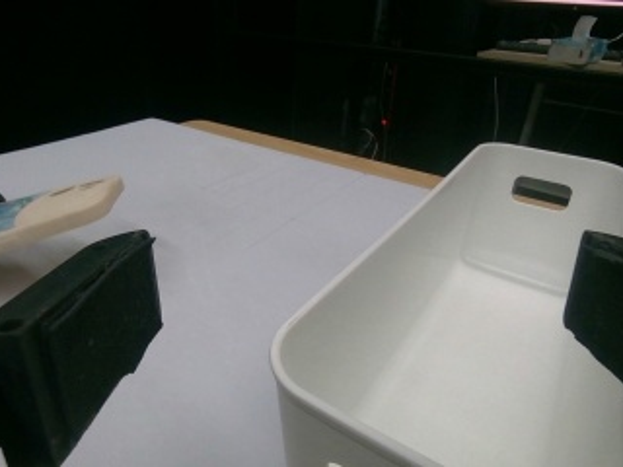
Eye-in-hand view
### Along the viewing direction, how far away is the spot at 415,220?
Roughly 0.217 m.

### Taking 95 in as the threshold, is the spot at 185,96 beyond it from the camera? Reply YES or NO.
NO

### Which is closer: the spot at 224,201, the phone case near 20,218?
Pretty sure it's the phone case near 20,218.

